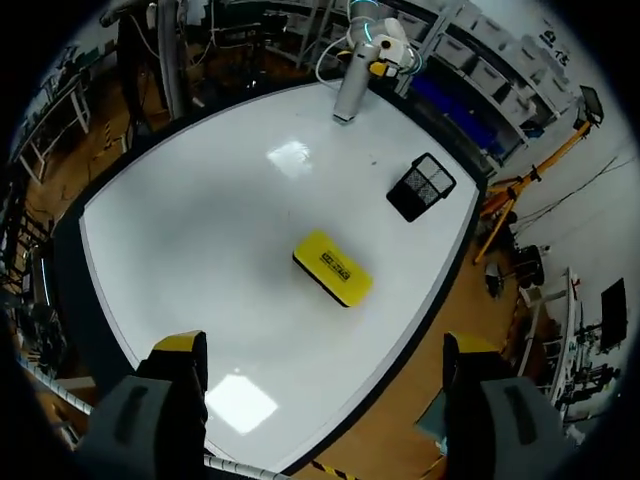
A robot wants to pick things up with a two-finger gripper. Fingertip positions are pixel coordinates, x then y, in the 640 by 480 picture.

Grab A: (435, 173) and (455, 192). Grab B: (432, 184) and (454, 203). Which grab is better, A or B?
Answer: B

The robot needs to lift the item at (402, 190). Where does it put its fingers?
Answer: [[410, 163], [444, 200]]

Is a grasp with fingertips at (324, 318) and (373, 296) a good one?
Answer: No

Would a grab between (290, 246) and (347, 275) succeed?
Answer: No

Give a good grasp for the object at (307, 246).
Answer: [[297, 283], [343, 245]]

